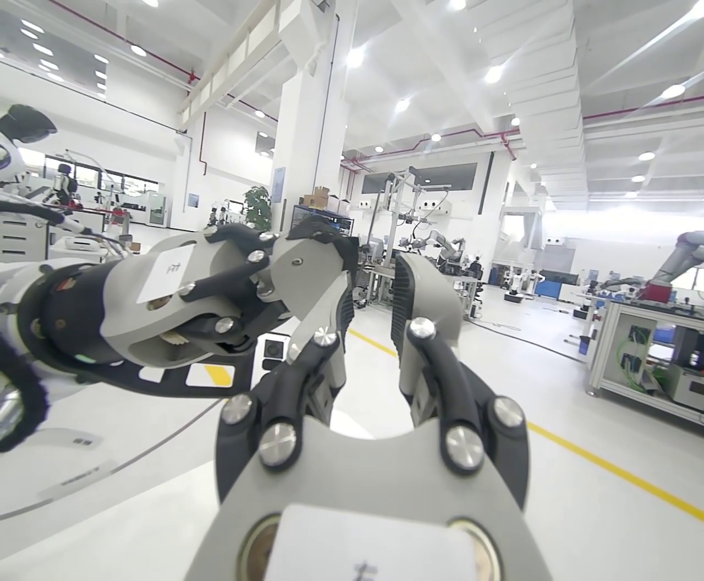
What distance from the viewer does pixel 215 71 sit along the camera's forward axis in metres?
5.816

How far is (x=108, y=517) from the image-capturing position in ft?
0.921

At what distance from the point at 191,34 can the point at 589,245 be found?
1073.6cm

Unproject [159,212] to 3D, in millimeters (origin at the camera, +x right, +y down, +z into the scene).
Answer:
(-5584, -1567, 6421)

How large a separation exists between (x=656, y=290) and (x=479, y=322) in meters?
2.286

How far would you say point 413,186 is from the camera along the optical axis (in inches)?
181.45

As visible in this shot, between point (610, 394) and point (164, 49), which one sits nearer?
point (610, 394)

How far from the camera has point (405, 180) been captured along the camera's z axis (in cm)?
434.4

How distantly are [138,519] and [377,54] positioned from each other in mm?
6223

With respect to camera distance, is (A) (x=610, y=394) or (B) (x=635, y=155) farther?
(B) (x=635, y=155)

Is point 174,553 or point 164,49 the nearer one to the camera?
point 174,553

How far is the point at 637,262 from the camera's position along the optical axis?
229.12 inches

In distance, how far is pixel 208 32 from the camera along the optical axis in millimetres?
5237

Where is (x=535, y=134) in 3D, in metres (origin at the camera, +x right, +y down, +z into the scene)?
(3.282, -2.769, 4.939)

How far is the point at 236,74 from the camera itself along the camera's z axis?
527.7 cm

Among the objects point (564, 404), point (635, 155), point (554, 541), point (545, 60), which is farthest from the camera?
point (635, 155)

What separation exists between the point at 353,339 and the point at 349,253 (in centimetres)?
271.2

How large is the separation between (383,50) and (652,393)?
20.090 ft

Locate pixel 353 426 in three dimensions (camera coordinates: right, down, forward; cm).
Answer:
(-4.0, 31.9, 50.4)

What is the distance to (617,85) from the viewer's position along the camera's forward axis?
415.7cm

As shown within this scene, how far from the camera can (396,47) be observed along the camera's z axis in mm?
4438

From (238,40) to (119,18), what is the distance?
2.643 metres

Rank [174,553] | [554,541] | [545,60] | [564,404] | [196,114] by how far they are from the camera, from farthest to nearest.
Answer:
[196,114], [545,60], [564,404], [554,541], [174,553]
